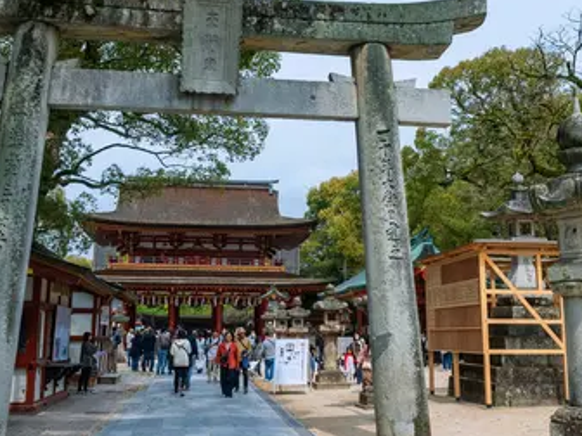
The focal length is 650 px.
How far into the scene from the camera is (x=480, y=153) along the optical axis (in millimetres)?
24996

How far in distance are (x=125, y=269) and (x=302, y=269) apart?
57.9 ft

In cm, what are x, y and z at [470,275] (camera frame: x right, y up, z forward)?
(375, -121, 1353)

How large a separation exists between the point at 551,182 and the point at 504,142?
729 inches

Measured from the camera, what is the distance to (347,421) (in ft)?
37.3

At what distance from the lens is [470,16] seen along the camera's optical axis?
29.9ft

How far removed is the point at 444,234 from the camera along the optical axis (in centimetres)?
2616

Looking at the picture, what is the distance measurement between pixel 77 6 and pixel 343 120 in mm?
3964

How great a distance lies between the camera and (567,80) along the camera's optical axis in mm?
21504

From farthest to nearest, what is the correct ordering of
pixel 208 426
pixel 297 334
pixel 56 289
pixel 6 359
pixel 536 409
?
pixel 297 334 > pixel 56 289 > pixel 536 409 > pixel 208 426 > pixel 6 359

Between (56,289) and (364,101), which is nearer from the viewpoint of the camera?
(364,101)

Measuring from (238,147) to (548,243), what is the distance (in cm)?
762

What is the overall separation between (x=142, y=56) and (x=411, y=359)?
9.75m

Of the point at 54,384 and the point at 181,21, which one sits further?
the point at 54,384

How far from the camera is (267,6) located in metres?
9.04

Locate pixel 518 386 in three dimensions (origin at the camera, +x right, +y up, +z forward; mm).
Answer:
(4579, -3388, 13072)

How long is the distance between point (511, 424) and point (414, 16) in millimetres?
6708

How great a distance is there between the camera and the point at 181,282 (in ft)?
98.7

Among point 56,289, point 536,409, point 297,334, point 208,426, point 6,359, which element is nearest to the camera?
point 6,359

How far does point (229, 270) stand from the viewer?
31.8 meters

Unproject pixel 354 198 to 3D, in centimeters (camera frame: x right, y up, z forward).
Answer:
(387, 123, 3948)

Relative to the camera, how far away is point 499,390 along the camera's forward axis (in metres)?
13.0
